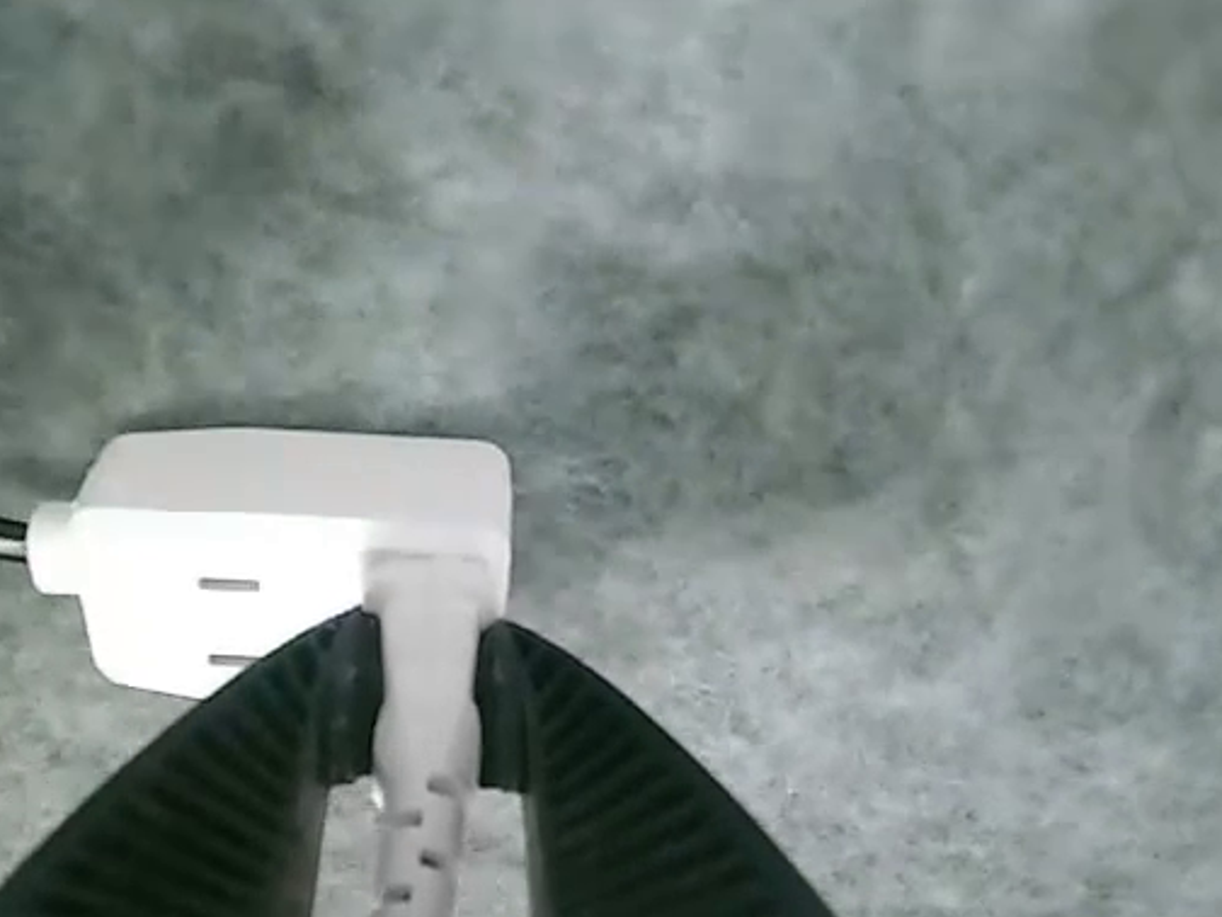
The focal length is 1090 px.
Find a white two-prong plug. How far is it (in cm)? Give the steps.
Pixel: (425, 631)
Opposite edges: (374, 750), (476, 750)
Apparent size = 476 - 374 = 102 px
Physical size: about 1.1 cm
Distance = focal length * physical size / apparent size = 1090 * 1.1 / 102 = 11.8 cm
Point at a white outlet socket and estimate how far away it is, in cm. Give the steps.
Pixel: (280, 542)
Opposite edges: (33, 572), (510, 547)
Apparent size = sqrt((510 - 33)^2 + (572 - 547)^2) = 478 px
Physical size: about 6.0 cm
Distance = focal length * physical size / apparent size = 1090 * 6.0 / 478 = 13.7 cm
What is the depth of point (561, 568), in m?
0.143
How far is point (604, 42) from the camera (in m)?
0.107
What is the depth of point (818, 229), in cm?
11.6
